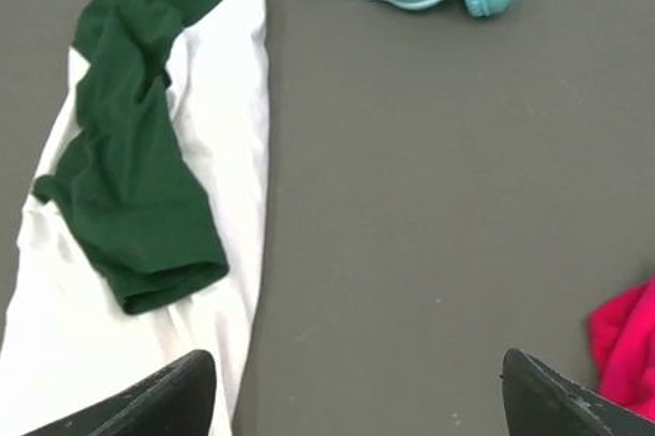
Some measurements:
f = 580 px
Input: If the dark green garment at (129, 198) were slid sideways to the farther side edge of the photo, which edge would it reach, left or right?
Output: right
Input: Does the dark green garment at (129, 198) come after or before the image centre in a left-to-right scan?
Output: before
